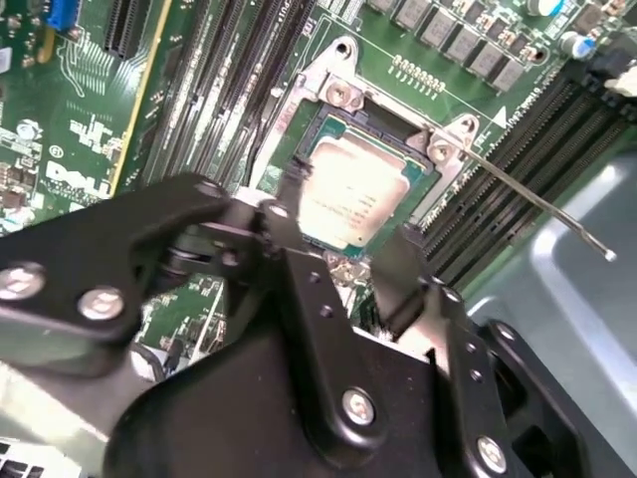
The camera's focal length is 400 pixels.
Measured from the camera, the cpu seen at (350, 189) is 0.158 m away.
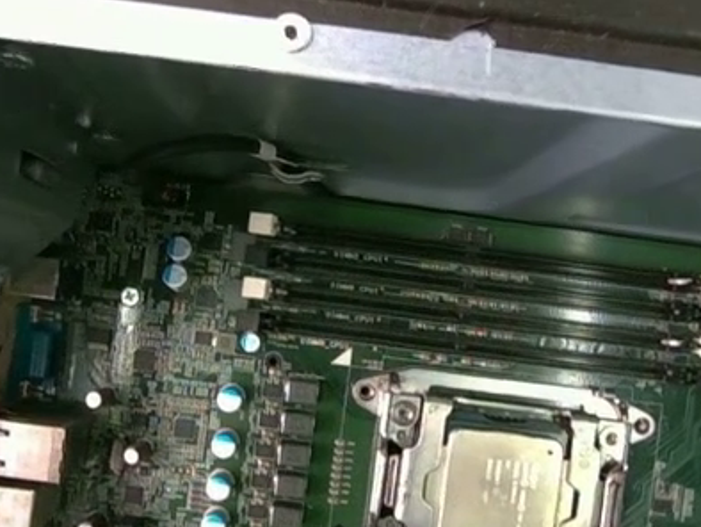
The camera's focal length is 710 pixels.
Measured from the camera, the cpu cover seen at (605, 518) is 0.233 m away.
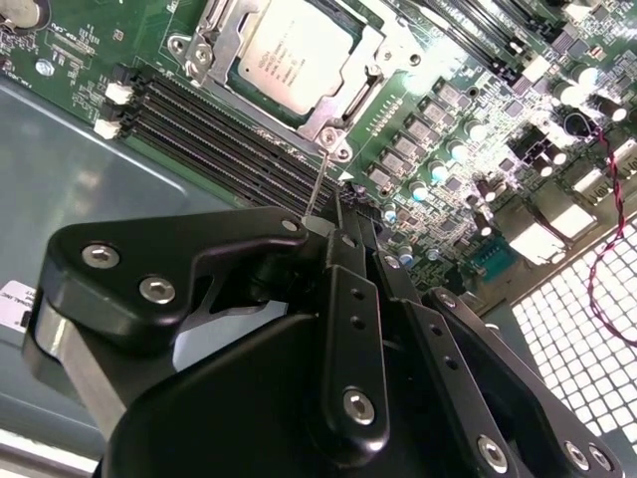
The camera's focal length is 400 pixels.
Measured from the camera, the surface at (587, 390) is 0.156 m away.
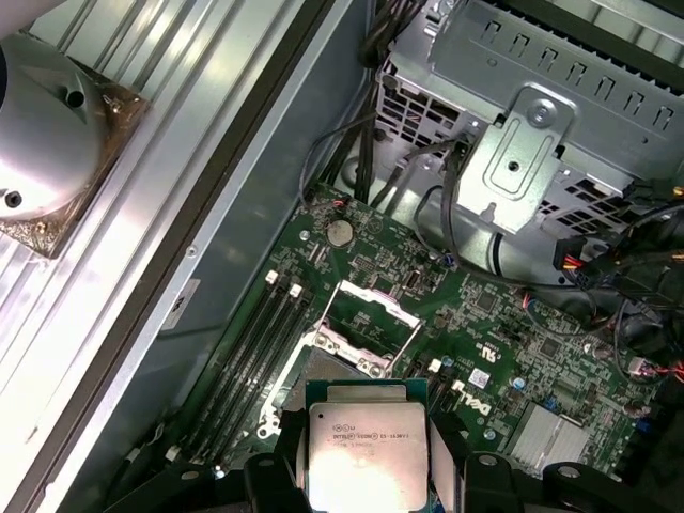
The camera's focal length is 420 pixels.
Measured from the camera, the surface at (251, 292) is 0.324 m away.
